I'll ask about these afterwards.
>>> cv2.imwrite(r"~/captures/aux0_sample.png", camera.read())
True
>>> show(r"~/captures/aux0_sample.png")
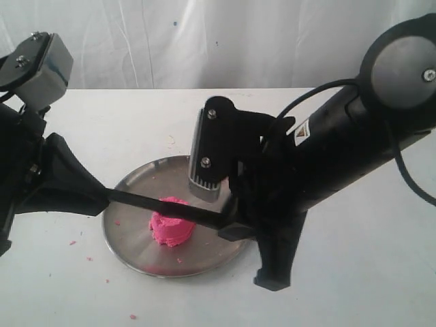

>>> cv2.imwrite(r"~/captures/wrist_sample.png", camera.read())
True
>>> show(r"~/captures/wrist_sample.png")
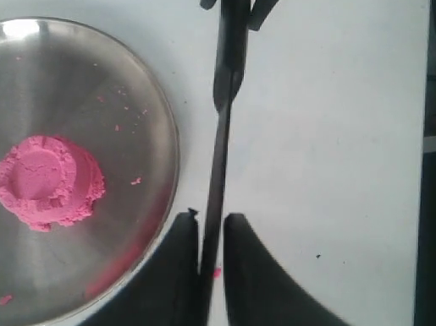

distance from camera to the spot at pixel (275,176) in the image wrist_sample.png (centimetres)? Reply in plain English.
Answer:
Around 36.1 cm.
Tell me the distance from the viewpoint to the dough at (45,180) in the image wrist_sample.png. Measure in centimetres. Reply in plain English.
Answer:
Roughly 32.0 cm.
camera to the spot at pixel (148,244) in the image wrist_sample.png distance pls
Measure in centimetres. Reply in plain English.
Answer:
That's 10.0 cm.
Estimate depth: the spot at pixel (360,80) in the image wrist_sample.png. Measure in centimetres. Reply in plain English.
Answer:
The spot at pixel (360,80) in the image wrist_sample.png sits about 38.7 cm away.
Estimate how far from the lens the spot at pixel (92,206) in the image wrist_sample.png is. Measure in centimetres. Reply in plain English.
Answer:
It's about 34.9 cm away.
